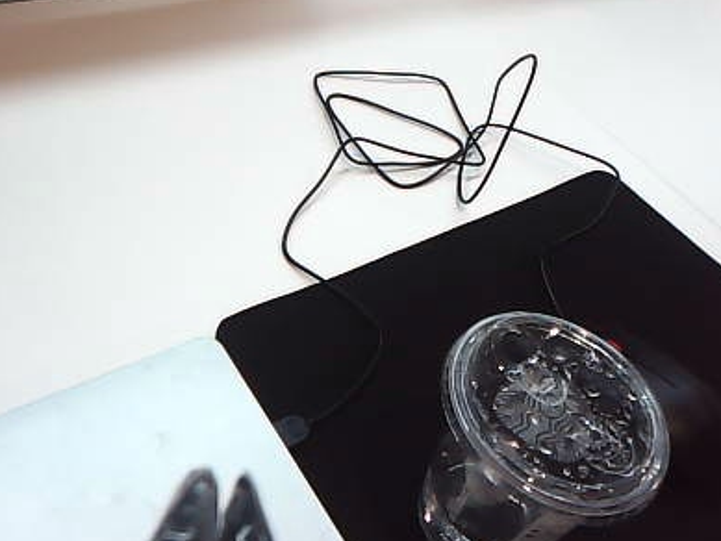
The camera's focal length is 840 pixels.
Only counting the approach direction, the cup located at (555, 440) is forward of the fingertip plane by 184 millimetres.
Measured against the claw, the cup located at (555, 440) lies right.
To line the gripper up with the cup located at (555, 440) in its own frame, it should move 110 millimetres right and 185 millimetres down.
